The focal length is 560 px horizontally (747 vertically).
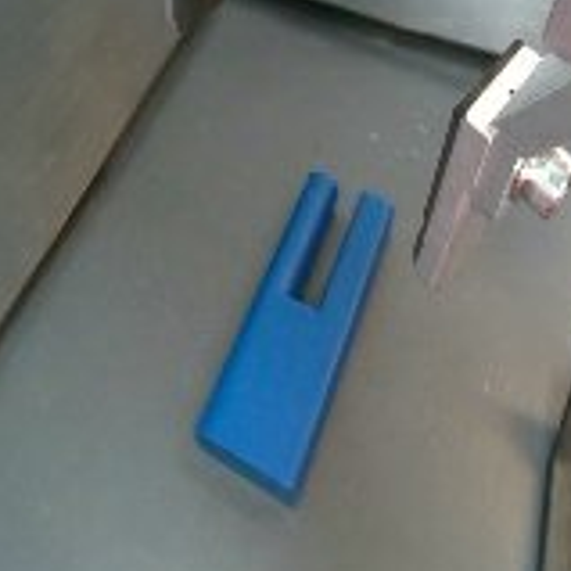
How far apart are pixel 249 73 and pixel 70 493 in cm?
17.5

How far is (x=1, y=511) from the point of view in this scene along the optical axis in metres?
0.199

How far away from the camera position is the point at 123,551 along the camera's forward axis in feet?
0.636

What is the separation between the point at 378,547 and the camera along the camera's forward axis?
7.63 inches

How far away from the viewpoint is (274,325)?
212 mm

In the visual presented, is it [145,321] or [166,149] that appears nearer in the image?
[145,321]

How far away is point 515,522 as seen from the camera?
0.644 feet

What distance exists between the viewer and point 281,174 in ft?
0.858

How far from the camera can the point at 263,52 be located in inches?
11.70

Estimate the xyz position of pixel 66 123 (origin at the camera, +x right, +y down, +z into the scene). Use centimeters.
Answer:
(-9.8, -5.4, 24.4)

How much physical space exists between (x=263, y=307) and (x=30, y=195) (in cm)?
10.6

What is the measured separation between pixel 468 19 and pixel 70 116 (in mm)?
198

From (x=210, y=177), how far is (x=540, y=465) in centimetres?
16.2

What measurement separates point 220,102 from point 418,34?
107 millimetres

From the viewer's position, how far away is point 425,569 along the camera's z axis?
0.626 ft

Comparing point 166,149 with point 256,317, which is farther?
point 166,149

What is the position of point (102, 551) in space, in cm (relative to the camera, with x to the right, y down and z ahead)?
(-6.2, 6.7, 19.4)

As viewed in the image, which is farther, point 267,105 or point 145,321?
point 267,105

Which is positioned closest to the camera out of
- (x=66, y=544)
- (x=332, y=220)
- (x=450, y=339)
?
(x=66, y=544)

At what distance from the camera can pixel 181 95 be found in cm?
28.4

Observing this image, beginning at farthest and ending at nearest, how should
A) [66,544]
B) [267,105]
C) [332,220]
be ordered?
1. [267,105]
2. [332,220]
3. [66,544]

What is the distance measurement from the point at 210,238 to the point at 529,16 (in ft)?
0.580

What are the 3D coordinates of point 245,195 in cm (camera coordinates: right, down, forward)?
(-1.8, -3.1, 25.6)
